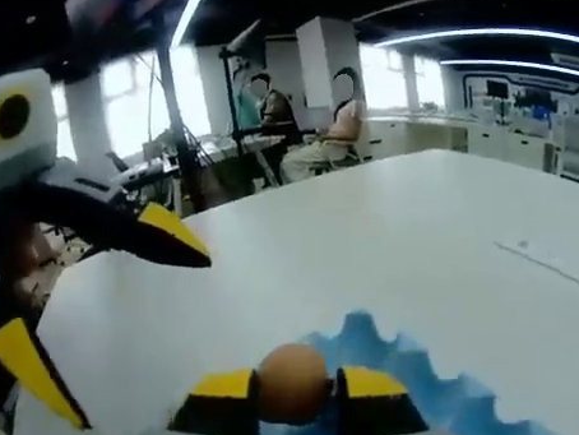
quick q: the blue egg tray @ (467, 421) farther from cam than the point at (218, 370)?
no
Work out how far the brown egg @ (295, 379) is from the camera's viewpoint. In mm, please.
Estimated at 108 mm.
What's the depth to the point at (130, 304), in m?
About 0.263 m.
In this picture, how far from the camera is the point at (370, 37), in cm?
437.5 cm, roughly.
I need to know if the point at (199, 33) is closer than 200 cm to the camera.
no
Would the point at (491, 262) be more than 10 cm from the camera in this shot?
yes
